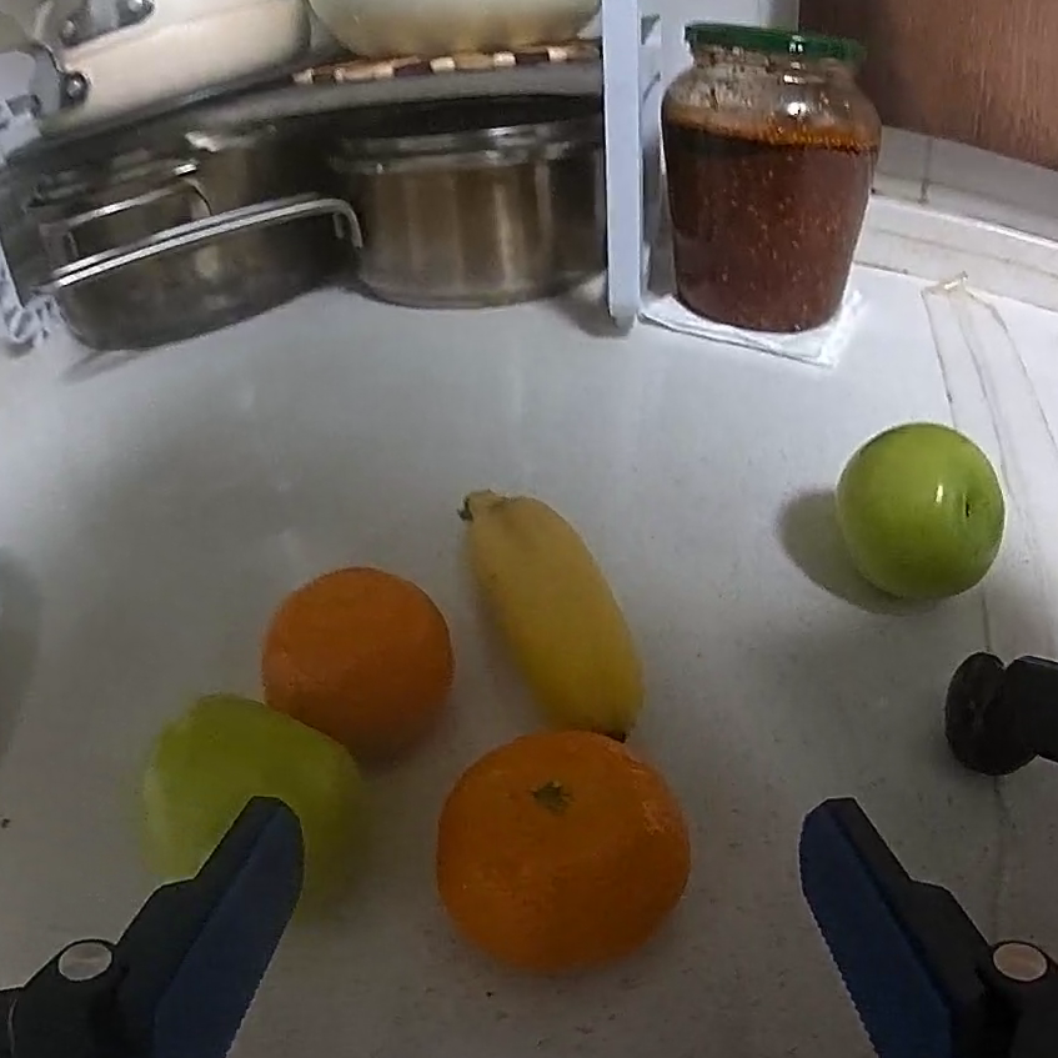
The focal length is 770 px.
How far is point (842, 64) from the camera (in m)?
0.251
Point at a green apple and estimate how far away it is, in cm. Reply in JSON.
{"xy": [917, 496], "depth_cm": 18.3}
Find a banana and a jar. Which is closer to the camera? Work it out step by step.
Banana: pixel (548, 597), depth ≈ 18.6 cm
Jar: pixel (771, 130), depth ≈ 26.4 cm
Compare the depths: 18.6 < 26.4
Answer: banana
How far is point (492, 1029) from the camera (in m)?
0.133
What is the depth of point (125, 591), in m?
0.229
